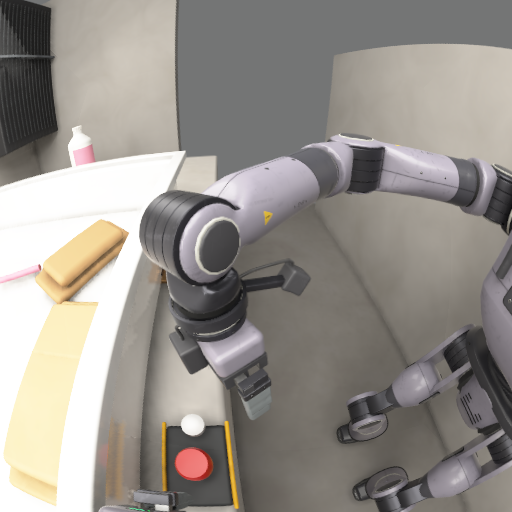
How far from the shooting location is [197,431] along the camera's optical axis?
29.7cm

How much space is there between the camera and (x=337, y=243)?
2088 mm

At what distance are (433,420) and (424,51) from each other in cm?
188.0

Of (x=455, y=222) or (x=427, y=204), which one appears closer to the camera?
(x=455, y=222)

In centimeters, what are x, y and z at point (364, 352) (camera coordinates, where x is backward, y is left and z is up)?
(-123.9, -61.3, -54.5)

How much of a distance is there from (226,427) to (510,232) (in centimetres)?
54.9

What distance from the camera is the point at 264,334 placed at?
4.405ft

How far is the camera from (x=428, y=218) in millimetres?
1009

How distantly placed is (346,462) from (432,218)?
1194 millimetres

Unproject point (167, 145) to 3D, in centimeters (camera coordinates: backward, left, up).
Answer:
(-195.8, 78.4, 97.9)

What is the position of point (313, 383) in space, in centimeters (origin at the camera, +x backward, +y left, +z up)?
(-110.4, -28.6, -63.5)

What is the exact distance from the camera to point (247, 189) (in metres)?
0.181

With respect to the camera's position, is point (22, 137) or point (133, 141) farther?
point (133, 141)

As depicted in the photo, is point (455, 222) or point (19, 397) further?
point (455, 222)

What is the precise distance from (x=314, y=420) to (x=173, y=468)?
35.57 inches

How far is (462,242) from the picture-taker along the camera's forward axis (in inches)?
31.65

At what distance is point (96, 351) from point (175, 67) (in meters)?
2.188

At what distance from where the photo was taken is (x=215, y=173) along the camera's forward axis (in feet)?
4.290

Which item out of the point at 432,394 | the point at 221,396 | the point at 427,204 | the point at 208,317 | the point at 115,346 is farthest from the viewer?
the point at 427,204

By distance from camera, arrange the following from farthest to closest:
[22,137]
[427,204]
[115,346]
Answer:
[22,137] → [427,204] → [115,346]

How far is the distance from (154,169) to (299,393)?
1165 millimetres

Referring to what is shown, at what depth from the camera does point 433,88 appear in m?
0.775

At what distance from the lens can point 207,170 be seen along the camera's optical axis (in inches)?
52.93
